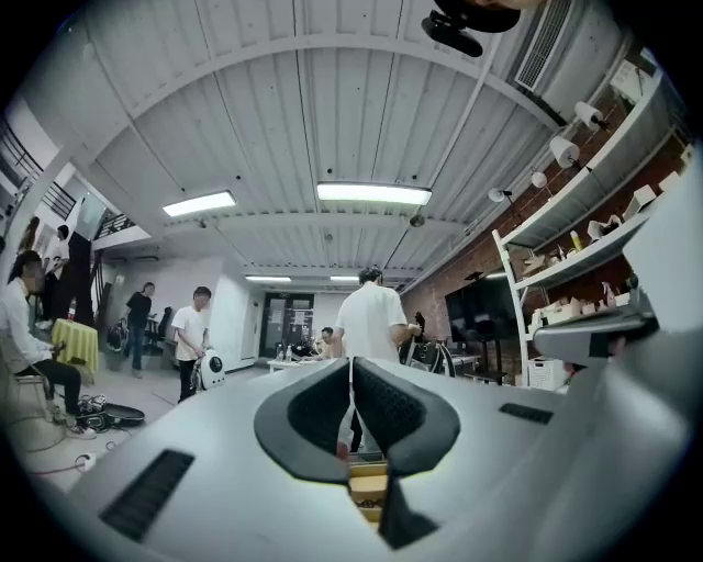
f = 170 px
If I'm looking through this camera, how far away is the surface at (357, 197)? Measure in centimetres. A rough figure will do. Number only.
161
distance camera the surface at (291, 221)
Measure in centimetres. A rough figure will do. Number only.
230
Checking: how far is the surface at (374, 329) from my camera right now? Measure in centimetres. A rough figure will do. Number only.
86
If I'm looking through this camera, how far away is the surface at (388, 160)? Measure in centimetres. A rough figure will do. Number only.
157
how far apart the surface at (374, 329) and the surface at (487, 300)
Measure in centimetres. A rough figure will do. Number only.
159
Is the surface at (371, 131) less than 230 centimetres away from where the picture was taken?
yes
